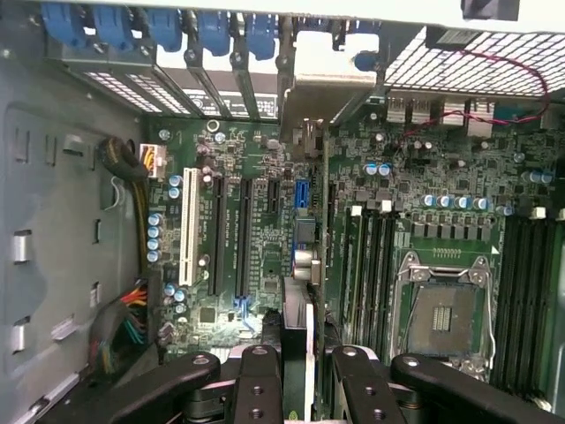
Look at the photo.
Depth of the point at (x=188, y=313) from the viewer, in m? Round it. 0.27 metres.
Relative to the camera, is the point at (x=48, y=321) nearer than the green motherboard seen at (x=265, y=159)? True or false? True.
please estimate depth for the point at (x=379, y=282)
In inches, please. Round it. 11 inches.
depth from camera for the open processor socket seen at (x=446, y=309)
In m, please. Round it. 0.27 metres.
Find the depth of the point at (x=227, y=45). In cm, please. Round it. 14 centimetres.
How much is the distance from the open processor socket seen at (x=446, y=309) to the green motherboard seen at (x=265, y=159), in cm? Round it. 18 centimetres.
